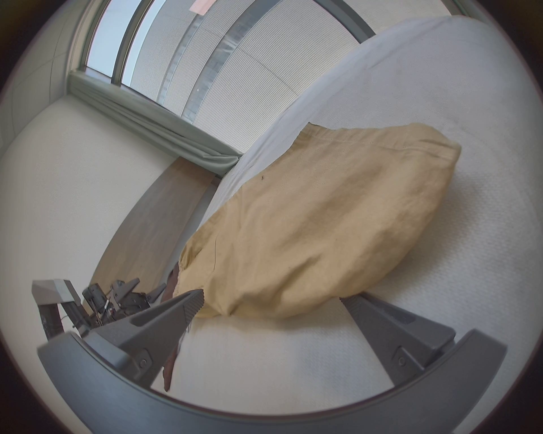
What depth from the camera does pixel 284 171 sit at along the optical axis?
229 mm

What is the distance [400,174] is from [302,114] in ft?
1.438

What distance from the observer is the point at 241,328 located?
0.135 metres

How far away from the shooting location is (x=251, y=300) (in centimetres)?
11.2

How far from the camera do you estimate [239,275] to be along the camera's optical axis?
0.132m

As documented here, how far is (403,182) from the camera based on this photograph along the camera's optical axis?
6.1 centimetres

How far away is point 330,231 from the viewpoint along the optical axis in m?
0.097

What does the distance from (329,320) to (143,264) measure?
40.28 inches

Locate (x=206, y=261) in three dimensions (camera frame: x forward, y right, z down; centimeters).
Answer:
(23.3, -10.9, 7.5)

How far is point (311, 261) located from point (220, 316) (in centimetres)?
17.3

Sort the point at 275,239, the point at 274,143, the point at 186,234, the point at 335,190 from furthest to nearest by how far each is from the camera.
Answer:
the point at 186,234 → the point at 274,143 → the point at 275,239 → the point at 335,190

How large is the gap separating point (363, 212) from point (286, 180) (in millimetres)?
137

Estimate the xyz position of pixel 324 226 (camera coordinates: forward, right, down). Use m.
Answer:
(0.103, 0.039, 0.007)

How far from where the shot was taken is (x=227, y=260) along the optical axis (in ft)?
0.541

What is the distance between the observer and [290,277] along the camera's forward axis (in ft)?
0.317

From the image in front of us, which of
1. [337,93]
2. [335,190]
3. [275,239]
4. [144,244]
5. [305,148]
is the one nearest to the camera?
[335,190]

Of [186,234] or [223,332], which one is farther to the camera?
[186,234]

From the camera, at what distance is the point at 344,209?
0.314ft

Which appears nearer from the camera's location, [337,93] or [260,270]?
[260,270]

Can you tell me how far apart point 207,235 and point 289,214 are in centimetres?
24.7

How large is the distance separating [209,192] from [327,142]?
119.3cm

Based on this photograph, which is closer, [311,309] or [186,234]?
[311,309]

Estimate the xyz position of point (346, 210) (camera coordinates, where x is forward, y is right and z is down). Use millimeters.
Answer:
(94, 52, -5)
